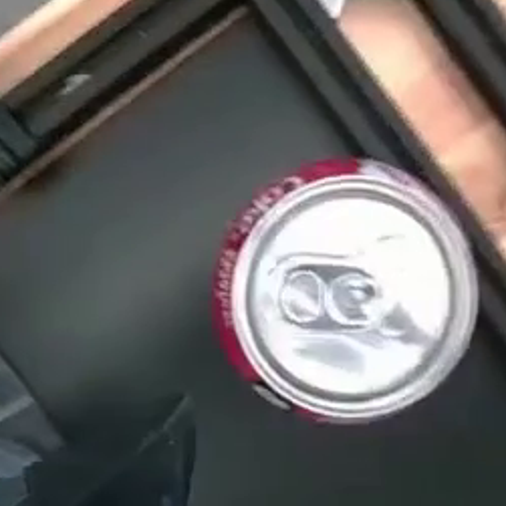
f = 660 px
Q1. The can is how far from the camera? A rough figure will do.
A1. 14 cm

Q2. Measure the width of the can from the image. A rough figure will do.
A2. 6 cm

